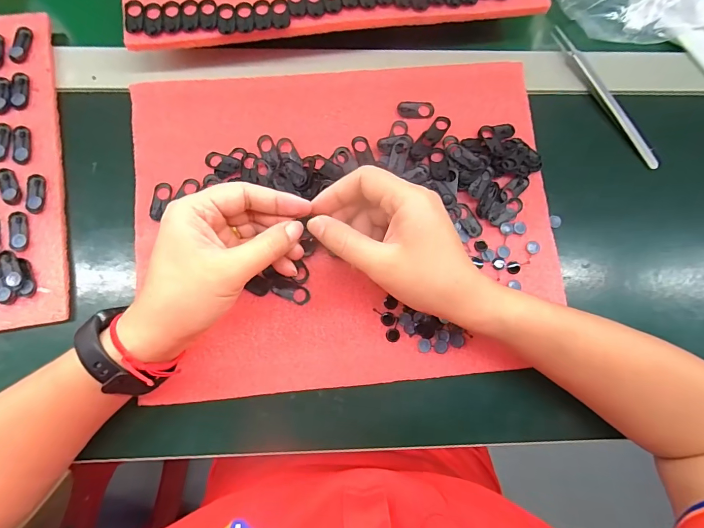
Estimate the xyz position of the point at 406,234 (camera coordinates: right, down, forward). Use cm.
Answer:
(3.3, -1.8, 23.0)

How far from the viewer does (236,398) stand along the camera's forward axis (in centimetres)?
29.4

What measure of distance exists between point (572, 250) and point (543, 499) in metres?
0.40

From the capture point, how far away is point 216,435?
0.30 metres

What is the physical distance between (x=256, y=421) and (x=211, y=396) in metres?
0.04

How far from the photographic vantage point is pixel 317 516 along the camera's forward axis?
0.24 metres

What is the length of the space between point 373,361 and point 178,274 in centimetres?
15.8

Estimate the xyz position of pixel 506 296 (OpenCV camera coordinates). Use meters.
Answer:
(0.097, 0.020, 0.241)

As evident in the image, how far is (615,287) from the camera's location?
327 mm

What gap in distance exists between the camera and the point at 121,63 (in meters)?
0.34

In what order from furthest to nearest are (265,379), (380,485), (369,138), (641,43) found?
(641,43), (369,138), (265,379), (380,485)

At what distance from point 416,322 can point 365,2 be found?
263 mm

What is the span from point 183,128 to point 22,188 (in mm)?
135

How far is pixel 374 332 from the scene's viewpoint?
305mm

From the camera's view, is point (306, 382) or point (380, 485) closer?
point (380, 485)

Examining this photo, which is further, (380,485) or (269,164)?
(269,164)

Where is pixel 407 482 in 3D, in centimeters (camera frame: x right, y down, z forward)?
(3.8, 14.9, 26.2)

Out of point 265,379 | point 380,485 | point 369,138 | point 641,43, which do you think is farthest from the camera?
point 641,43

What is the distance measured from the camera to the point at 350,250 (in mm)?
237

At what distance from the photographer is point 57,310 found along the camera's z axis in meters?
0.30

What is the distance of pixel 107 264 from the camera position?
0.31m

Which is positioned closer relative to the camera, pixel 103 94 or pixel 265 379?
pixel 265 379

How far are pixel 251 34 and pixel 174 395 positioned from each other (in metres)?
0.29
